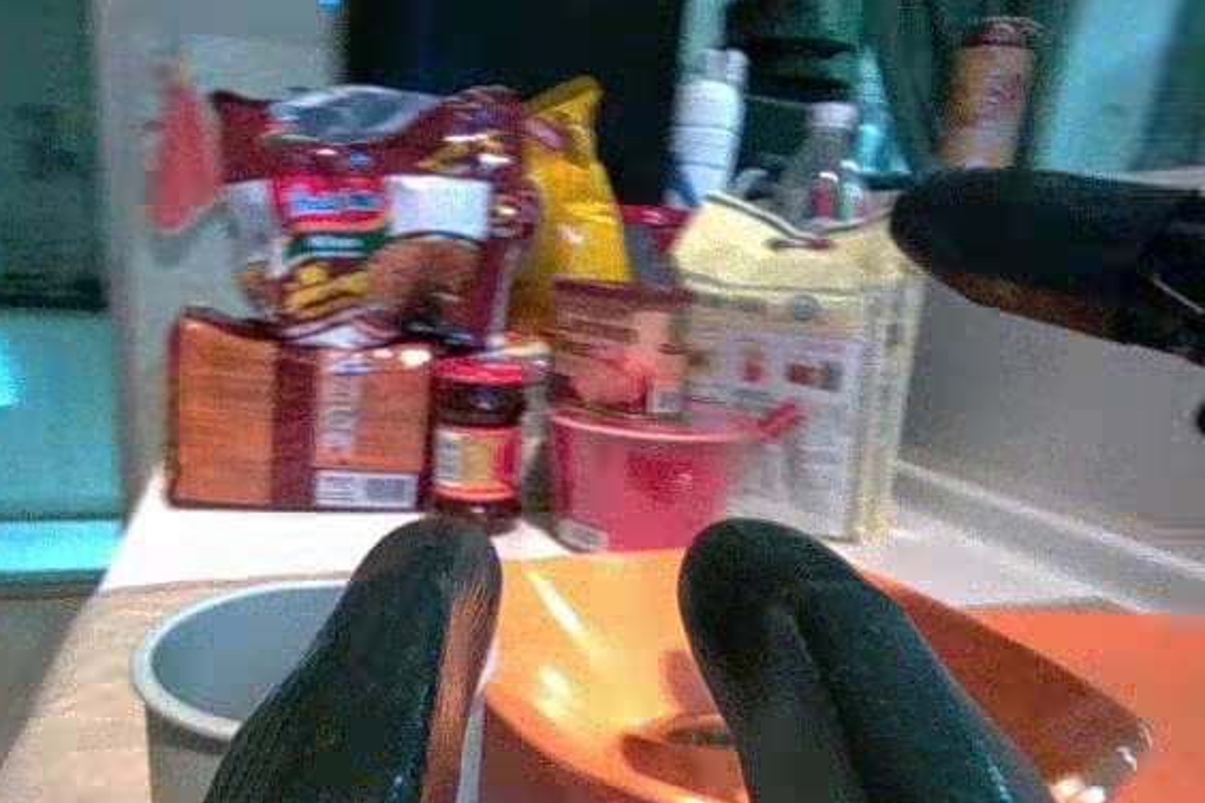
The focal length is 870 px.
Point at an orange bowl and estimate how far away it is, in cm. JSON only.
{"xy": [599, 669], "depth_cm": 31.8}
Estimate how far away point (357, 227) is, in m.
0.520
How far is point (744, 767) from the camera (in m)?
0.089
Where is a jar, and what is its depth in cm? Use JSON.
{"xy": [475, 394], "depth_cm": 52.4}
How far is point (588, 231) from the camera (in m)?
0.574
